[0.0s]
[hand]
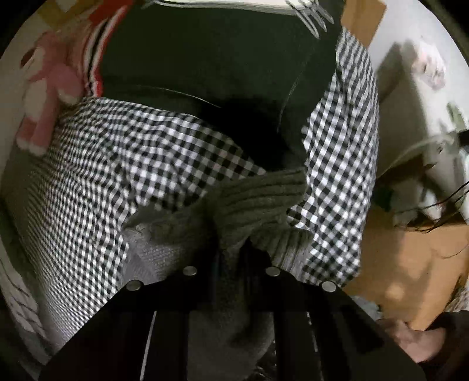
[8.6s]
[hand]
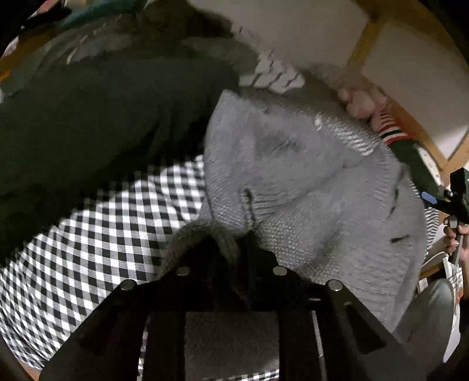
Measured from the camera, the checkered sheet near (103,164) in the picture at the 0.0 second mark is 19.0 cm away.
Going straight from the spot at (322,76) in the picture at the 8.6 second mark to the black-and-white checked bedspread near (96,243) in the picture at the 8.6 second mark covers 138.2 cm.
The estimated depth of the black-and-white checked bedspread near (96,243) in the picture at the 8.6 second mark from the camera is 12.0 cm.
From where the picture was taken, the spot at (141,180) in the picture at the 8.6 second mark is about 17.0 cm away.
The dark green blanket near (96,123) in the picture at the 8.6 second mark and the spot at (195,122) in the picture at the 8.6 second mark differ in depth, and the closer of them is the dark green blanket near (96,123) in the picture at the 8.6 second mark.
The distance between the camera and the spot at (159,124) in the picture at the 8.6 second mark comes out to 15.7 cm.
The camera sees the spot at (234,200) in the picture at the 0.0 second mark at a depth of 12.5 cm.
